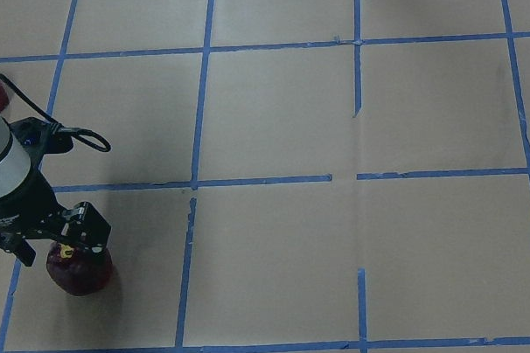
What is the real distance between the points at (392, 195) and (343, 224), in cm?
8.2
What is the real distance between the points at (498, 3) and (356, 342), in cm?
59.1
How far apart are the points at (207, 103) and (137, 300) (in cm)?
31.5
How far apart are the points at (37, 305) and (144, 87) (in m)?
0.36
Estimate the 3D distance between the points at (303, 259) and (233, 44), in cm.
38.7
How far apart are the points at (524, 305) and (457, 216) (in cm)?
14.8
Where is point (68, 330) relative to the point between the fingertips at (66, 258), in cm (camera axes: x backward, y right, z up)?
-2.6, -0.8, -9.9
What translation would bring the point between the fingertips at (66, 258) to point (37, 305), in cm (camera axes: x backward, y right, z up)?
-4.7, -6.1, -7.0
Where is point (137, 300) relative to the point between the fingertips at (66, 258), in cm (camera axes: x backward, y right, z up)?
-4.5, 7.6, -6.2
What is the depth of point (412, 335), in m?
0.79
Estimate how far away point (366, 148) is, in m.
0.91
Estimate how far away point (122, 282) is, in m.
0.84
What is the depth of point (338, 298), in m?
0.81
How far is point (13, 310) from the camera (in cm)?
83.1
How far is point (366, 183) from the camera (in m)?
0.88
